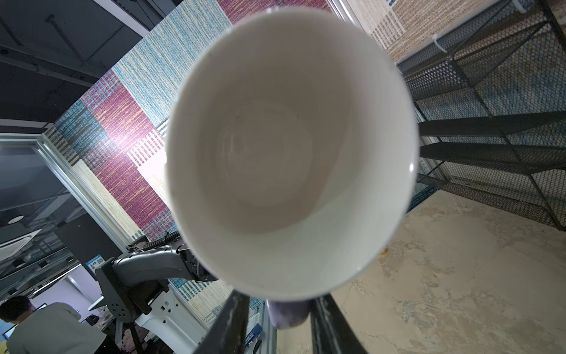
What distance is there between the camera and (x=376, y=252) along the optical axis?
6.4 centimetres

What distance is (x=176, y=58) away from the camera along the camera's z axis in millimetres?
634

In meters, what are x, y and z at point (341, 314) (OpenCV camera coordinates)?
(0.021, 0.046, 0.069)

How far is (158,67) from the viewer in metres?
0.637

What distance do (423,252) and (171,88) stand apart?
855 mm

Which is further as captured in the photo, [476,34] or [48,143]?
[48,143]

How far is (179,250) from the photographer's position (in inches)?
11.04

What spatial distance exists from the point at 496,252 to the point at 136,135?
98.9 cm

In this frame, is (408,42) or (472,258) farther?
(408,42)

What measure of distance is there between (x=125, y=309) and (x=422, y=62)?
753 mm

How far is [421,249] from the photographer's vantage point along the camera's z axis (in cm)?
50.8

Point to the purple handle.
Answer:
(288, 313)

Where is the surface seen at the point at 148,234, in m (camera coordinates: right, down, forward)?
(-0.478, 0.204, 0.723)

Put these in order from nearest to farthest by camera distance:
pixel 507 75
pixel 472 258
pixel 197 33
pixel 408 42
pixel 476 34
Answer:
pixel 476 34, pixel 507 75, pixel 472 258, pixel 408 42, pixel 197 33

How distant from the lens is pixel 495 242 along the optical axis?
411 mm

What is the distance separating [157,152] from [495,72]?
0.890 m

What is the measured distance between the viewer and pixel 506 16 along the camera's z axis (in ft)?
0.929

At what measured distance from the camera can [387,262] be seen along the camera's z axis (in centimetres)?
54.9
